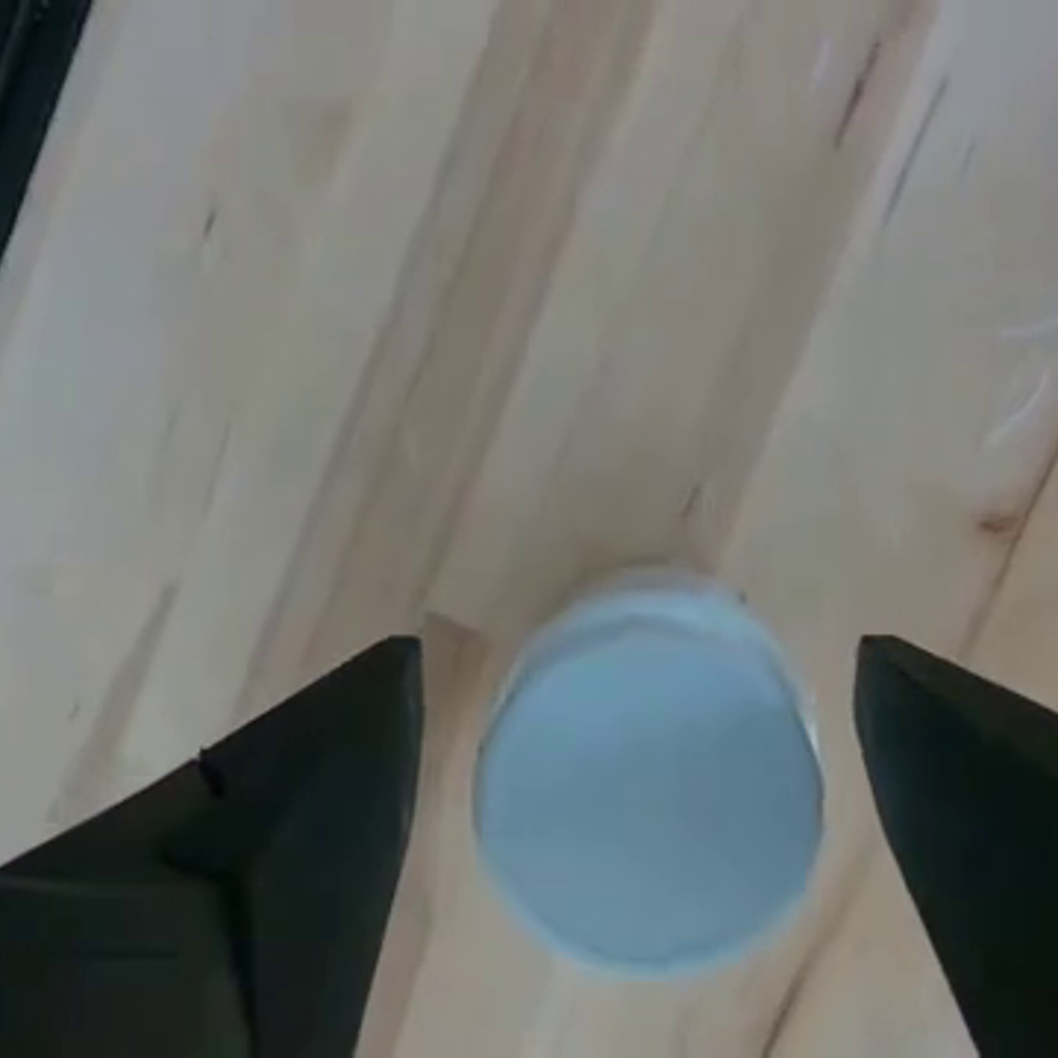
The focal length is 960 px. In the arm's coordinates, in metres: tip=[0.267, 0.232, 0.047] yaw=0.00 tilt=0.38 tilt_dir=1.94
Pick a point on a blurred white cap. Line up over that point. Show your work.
Blurred white cap: pixel (648, 806)
Where the gripper would land: (660, 689)
Gap right in the image ≈ -0.001 m
Gap up in the image ≈ -0.011 m
Image right, in the arm's axes = (cos(yaw), sin(yaw)) = (cos(0.00), sin(0.00)) = (1.000, 0.000)
Image up, in the arm's axes = (-sin(yaw), cos(yaw)) = (0.000, 1.000)
Move = gap right · image right + gap up · image up = -0.001 · (1.000, 0.000) + (-0.011) · (0.000, 1.000) = (-0.001, -0.011) m
New position = tip + move = (0.267, 0.232) + (-0.001, -0.011) = (0.266, 0.221) m
Distance to move = √((-0.001)² + (-0.011)²) = 0.011 m
Lined up to begin with (within 0.02 m)? 0.011 < 0.02, so yes
